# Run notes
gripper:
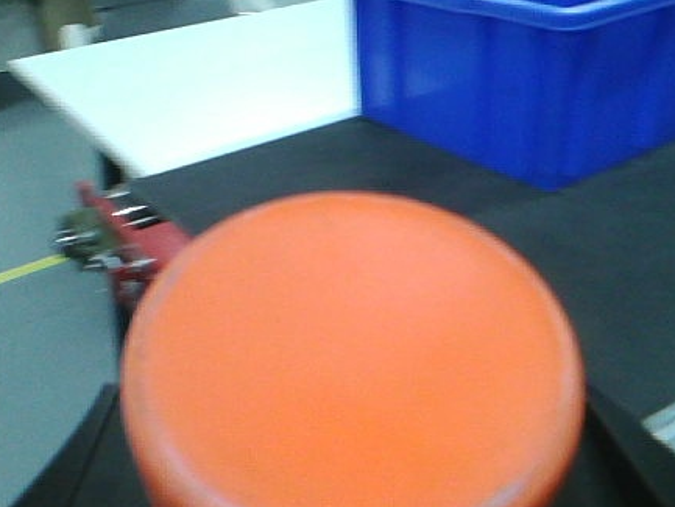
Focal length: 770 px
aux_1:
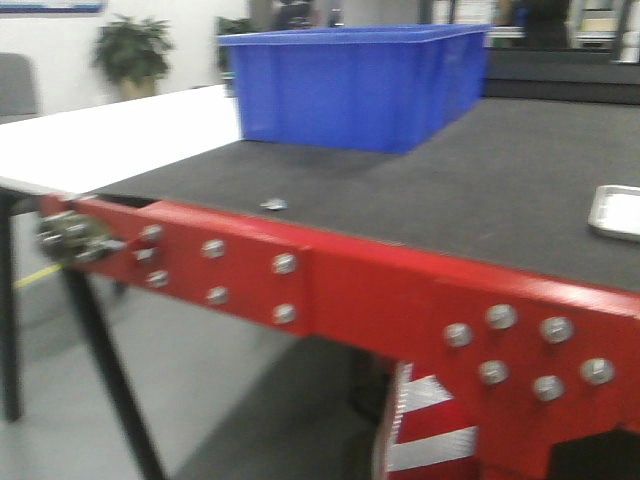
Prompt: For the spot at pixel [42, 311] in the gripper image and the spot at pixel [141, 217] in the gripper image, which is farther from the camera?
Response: The spot at pixel [42, 311] in the gripper image.

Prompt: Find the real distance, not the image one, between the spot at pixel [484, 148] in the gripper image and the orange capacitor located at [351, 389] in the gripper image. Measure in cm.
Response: About 72.8 cm.

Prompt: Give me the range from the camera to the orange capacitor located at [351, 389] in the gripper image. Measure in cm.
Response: About 7.8 cm.

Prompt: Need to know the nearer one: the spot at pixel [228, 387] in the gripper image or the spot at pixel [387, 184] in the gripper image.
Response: The spot at pixel [228, 387] in the gripper image.

